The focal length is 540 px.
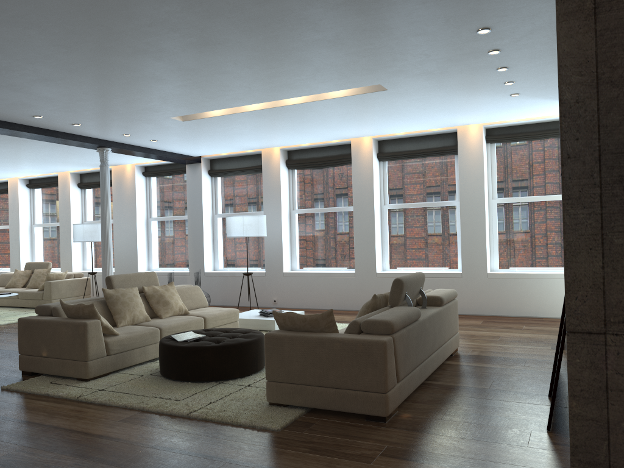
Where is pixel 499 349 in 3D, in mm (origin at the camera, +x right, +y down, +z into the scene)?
(2107, 1299, 6077)

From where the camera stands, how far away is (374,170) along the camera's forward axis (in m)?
9.38

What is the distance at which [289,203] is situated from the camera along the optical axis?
34.3 feet

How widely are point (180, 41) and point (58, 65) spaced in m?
1.36

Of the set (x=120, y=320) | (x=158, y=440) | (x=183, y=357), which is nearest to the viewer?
(x=158, y=440)

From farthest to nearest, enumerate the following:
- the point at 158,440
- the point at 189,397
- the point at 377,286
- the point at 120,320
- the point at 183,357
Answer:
the point at 377,286
the point at 120,320
the point at 183,357
the point at 189,397
the point at 158,440

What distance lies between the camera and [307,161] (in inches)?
399

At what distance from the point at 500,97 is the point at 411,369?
158 inches

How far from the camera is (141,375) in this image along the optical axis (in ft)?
17.4

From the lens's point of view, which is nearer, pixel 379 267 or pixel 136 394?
pixel 136 394

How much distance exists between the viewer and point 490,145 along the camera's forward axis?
879cm

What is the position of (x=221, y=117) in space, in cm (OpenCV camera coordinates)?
(-124, -159, 738)

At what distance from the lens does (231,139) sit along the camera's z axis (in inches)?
357

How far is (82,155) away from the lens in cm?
1018

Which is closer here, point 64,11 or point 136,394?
point 64,11

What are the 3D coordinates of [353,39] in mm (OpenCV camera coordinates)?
(356, -1654, 4605)

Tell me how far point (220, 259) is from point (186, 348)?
6267 millimetres

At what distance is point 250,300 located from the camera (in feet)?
34.4

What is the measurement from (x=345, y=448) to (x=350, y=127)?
5.81 metres

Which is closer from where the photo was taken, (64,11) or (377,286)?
(64,11)

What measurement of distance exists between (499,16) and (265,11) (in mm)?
1814

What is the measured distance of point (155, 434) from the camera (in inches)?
147

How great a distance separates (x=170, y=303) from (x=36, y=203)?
353 inches
